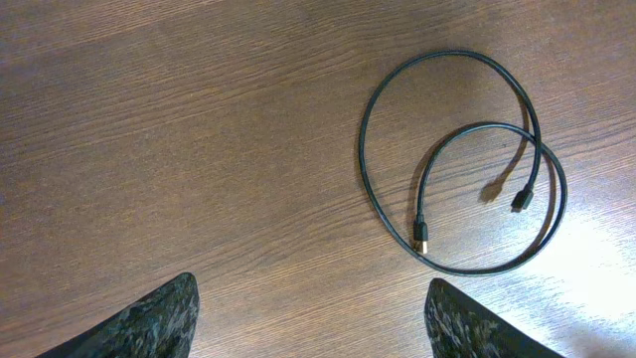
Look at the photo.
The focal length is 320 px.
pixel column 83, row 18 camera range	32.7 cm
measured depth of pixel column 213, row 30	33.5 cm
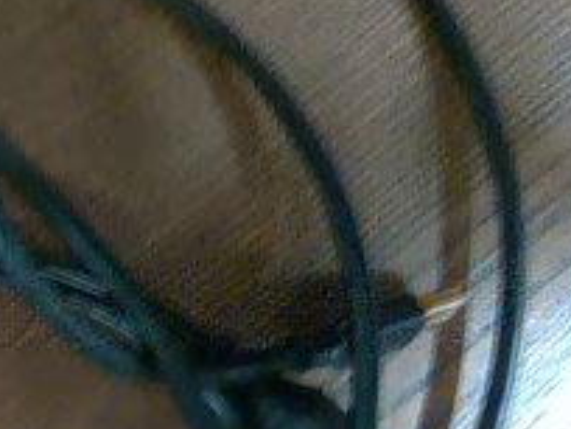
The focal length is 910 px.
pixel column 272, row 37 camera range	21.3 cm
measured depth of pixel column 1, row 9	19.1 cm
